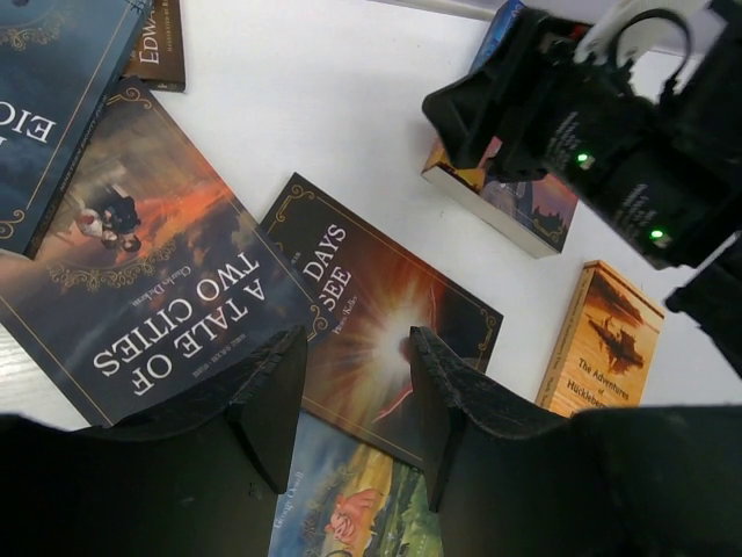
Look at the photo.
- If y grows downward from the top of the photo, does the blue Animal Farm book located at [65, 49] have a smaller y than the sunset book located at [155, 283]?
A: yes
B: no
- A: yes
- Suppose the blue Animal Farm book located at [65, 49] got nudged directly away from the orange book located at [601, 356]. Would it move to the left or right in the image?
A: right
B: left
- B: left
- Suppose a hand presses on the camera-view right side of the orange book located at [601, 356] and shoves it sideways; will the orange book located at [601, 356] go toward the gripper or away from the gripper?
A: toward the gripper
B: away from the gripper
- A: toward the gripper
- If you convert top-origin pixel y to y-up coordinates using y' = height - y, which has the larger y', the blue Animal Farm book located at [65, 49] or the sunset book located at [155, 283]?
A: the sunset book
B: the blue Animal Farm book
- B: the blue Animal Farm book
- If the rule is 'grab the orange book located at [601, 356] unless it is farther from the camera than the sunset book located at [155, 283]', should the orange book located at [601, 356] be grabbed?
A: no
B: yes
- A: no
